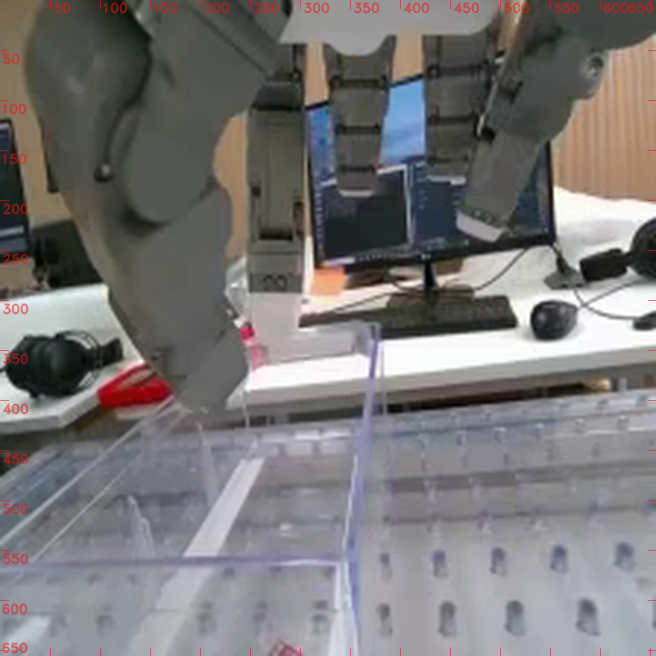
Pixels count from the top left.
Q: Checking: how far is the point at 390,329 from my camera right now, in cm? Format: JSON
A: {"value_cm": 75.9}
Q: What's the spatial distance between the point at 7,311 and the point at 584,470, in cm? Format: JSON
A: {"value_cm": 118.3}
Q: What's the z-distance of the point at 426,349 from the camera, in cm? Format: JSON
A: {"value_cm": 67.0}
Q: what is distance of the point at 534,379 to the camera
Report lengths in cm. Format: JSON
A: {"value_cm": 56.1}
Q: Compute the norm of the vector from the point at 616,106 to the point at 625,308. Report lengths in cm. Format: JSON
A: {"value_cm": 203.0}
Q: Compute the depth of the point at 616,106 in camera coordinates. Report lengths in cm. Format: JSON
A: {"value_cm": 218.0}
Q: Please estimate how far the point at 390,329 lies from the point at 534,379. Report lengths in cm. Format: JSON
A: {"value_cm": 26.8}
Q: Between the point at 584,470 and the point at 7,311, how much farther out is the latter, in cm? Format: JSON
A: {"value_cm": 73.2}
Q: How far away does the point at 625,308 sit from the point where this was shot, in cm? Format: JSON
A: {"value_cm": 68.6}
